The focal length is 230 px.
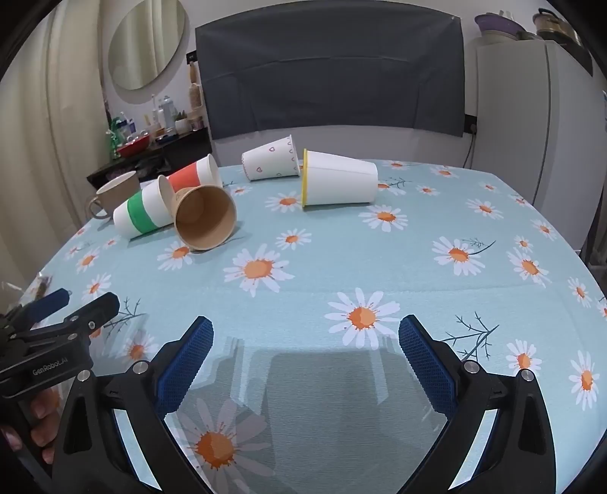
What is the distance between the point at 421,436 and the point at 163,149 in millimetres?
1009

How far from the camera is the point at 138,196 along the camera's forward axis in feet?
0.840

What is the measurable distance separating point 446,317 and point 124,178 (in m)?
0.602

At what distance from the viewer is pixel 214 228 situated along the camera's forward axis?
0.862ft

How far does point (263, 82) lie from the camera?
79.5 centimetres

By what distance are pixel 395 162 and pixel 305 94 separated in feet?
2.027

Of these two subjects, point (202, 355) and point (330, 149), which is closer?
point (202, 355)

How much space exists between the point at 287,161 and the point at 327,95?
0.676 m

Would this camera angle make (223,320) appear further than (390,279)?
No

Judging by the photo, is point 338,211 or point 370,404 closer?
point 370,404

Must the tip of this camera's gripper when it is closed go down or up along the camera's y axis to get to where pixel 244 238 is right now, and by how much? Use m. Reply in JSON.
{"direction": "up", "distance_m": 0.053}

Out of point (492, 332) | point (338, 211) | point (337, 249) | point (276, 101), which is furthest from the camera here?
point (276, 101)

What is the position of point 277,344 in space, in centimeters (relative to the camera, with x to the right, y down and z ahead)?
(-1.8, 6.3, 15.2)

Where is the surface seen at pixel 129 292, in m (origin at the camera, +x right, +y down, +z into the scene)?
(-0.188, 0.043, 0.199)

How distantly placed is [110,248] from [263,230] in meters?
0.260

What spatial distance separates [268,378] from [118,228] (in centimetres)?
29.5

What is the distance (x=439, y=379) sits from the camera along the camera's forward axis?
0.065 metres

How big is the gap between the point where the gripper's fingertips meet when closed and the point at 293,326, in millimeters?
38

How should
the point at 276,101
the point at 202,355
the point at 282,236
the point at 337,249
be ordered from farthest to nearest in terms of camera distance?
the point at 276,101
the point at 282,236
the point at 337,249
the point at 202,355

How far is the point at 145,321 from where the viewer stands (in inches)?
6.67

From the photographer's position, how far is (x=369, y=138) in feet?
2.932

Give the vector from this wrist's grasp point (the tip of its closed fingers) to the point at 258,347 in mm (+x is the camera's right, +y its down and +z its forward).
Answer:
(-32, 29, 21)

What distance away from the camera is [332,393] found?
120 millimetres

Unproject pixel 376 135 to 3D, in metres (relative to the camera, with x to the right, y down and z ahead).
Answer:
(0.318, -0.502, 0.880)

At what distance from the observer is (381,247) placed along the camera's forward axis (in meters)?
0.226

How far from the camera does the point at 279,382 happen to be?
0.424 ft

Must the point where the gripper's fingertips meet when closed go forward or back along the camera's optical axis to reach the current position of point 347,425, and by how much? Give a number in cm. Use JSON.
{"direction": "back", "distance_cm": 2.6}
